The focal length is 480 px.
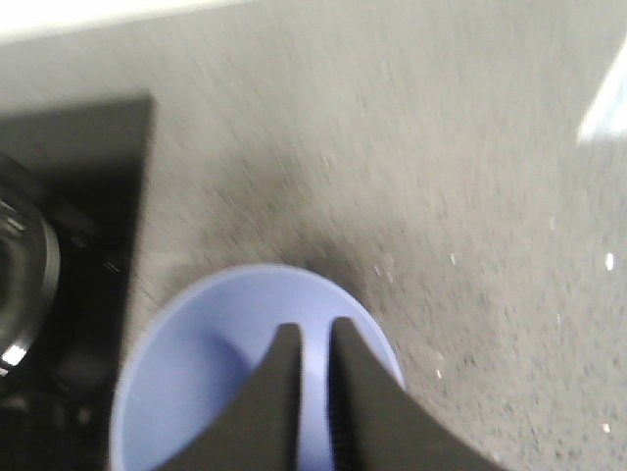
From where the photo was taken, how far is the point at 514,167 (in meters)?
0.35

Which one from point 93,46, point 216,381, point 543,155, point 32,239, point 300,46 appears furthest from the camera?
point 93,46

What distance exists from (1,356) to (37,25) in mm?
346

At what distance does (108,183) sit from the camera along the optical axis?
15.63 inches

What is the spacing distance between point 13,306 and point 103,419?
110mm

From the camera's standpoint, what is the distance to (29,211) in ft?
1.25

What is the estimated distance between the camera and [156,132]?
1.372 ft

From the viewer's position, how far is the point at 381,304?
0.32 metres

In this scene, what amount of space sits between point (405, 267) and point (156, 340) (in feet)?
0.54

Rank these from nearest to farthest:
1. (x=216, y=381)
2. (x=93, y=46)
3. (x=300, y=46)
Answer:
(x=216, y=381), (x=300, y=46), (x=93, y=46)

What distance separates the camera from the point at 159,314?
0.35 metres

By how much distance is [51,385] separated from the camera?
1.089 ft

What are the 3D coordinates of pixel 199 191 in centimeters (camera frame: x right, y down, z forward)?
(-9.5, -2.7, 38.5)

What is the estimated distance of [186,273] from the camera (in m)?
0.36

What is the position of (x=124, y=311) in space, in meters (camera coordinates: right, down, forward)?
(-0.140, 0.063, 0.350)

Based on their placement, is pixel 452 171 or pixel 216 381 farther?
pixel 452 171

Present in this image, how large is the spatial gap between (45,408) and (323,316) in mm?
208

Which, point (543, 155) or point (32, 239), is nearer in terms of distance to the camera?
point (543, 155)

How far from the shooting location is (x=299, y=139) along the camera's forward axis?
0.39 meters

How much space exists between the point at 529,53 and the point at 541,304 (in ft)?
0.68

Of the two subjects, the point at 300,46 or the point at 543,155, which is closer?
the point at 543,155

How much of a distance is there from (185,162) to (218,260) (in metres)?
0.10

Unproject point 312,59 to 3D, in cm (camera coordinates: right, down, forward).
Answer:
(-0.5, -14.5, 42.3)
